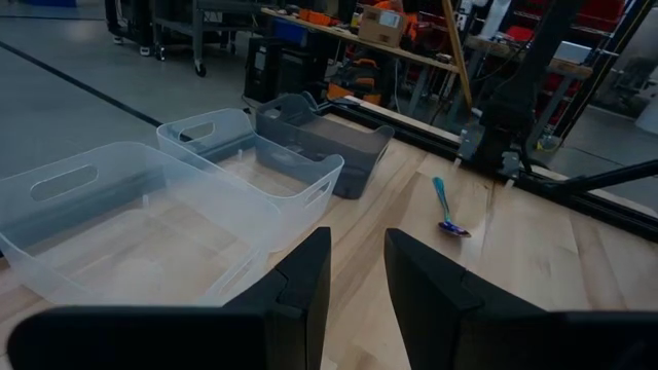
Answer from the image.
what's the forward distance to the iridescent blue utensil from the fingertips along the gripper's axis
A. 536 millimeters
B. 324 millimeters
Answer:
B
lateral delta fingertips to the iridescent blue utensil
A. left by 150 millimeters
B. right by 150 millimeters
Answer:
B
